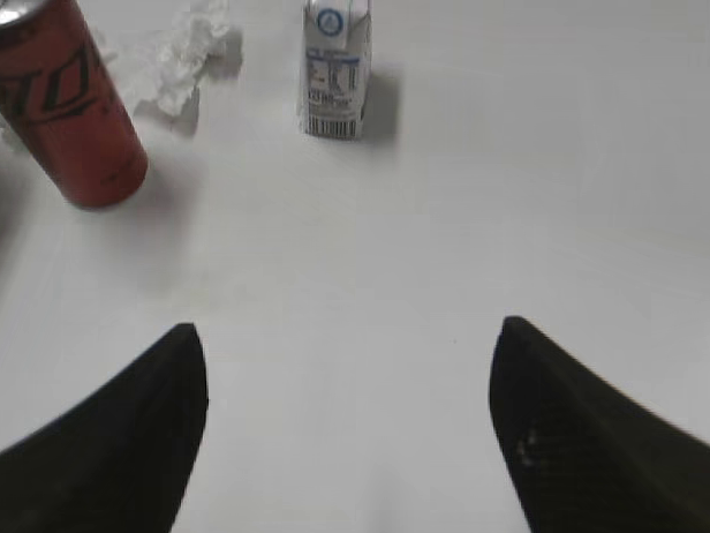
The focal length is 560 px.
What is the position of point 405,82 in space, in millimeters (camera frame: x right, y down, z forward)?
(36, -131, 400)

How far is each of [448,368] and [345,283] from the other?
0.077 metres

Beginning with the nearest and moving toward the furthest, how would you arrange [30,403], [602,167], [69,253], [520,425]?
[520,425] → [30,403] → [69,253] → [602,167]

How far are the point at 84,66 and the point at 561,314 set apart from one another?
283mm

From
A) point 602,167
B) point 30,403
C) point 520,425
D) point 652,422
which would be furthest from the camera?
point 602,167

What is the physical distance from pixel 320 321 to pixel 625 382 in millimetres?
174

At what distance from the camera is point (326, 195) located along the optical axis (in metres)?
0.358

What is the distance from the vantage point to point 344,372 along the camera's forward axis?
0.312 metres

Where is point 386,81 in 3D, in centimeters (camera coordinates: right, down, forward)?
(2.3, -13.2, 40.0)

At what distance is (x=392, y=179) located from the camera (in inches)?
14.42

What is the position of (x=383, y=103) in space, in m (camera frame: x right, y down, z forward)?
(0.020, -0.114, 0.391)

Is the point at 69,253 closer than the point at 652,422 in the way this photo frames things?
No

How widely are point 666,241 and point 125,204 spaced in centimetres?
33.8

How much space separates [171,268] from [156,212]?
0.039 metres

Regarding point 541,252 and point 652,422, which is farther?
point 541,252

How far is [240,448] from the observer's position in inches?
11.49

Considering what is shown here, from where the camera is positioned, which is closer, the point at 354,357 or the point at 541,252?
the point at 354,357

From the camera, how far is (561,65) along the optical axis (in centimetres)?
41.6

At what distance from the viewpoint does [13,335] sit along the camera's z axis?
30.9 centimetres

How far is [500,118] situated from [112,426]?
362 mm

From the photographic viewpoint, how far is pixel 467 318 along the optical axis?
1.080 ft

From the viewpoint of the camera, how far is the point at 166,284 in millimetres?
326

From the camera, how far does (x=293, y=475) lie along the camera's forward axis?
288 mm
